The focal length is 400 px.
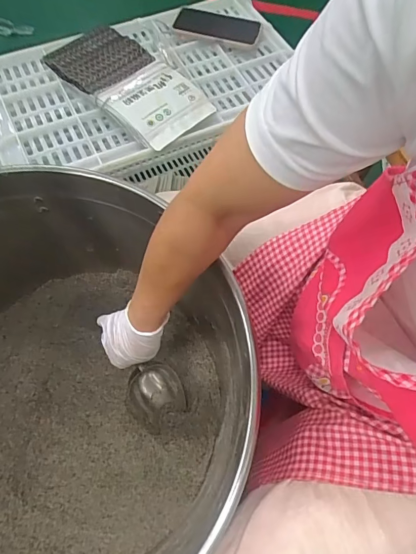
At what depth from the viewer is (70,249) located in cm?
67.1

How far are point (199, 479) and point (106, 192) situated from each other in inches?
17.71

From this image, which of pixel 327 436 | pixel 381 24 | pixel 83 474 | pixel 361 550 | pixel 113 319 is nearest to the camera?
pixel 381 24

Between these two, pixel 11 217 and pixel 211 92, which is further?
pixel 211 92

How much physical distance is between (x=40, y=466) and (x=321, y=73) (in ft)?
2.323

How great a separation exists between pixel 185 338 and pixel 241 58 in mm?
525

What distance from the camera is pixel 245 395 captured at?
422 mm

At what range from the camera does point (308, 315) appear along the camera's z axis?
46.1cm

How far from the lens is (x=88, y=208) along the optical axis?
22.12 inches

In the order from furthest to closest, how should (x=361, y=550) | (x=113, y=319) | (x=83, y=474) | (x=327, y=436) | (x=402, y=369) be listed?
(x=83, y=474)
(x=113, y=319)
(x=327, y=436)
(x=361, y=550)
(x=402, y=369)

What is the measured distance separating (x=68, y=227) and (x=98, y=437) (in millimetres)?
365

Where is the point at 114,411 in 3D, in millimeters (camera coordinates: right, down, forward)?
(-168, 243, 712)

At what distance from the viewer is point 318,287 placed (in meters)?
0.460

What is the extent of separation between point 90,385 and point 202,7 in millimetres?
757

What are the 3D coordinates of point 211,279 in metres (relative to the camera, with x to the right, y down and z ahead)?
(0.005, 0.003, 0.527)

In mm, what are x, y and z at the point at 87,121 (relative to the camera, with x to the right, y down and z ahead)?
(-195, -253, 640)

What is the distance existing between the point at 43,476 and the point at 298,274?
54.2 cm

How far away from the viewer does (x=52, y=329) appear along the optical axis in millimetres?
750

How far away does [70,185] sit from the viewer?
1.688ft

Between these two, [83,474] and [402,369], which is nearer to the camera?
[402,369]

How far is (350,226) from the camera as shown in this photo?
36.6 centimetres

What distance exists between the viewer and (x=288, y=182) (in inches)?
10.98

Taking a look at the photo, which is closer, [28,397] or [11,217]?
[11,217]
